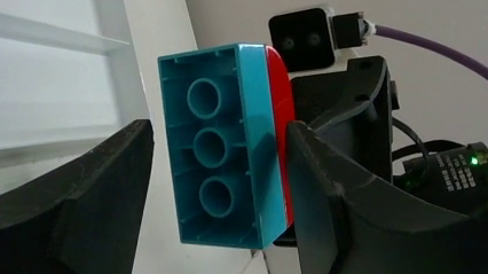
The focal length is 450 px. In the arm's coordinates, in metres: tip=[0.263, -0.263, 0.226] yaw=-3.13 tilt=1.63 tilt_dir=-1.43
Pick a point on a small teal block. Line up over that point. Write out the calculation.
Small teal block: pixel (218, 103)
Going straight down, the gripper lands at: (224, 129)
Error right in the picture ≈ -0.011 m
Error up in the picture ≈ 0.000 m
Picture right, in the arm's axes = (cos(yaw), sin(yaw)) = (cos(-3.13), sin(-3.13)) = (-1.000, -0.012)
Picture up, in the arm's axes = (-sin(yaw), cos(yaw)) = (0.012, -1.000)
Move = error right × picture right + error up × picture up = -0.011 × (-1.000, -0.012) + 0.000 × (0.012, -1.000) = (0.011, 0.000) m
Goal = tip + move = (0.263, -0.263) + (0.011, 0.000) = (0.274, -0.263) m
Length of the move = √(0.011² + 0.000²) = 0.011 m
Lined up already (within 0.02 m)? 0.011 < 0.02, so yes
